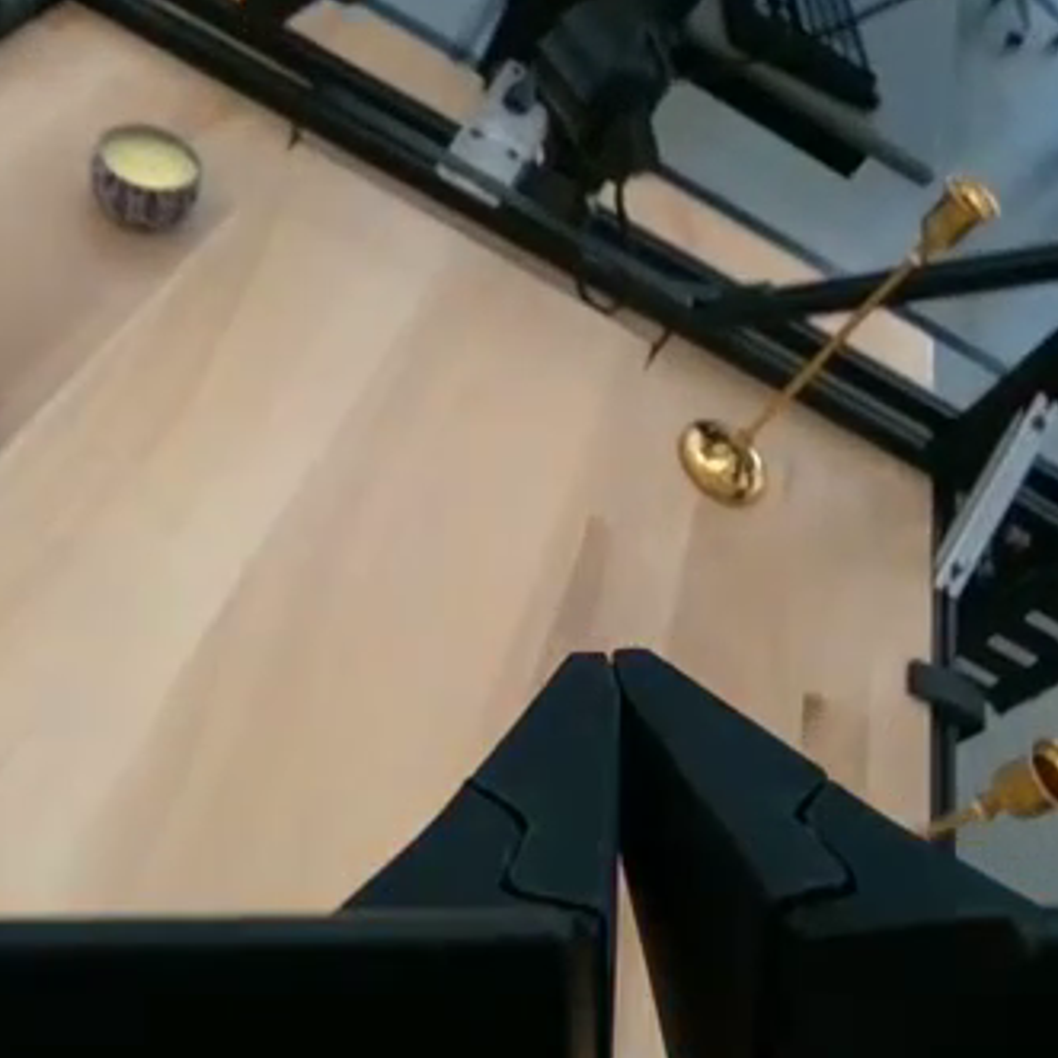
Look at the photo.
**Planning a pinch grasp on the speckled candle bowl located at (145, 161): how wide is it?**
around 2.4 inches

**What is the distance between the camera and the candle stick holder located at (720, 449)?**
around 28.1 inches

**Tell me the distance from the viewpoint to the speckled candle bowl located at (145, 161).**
around 24.5 inches

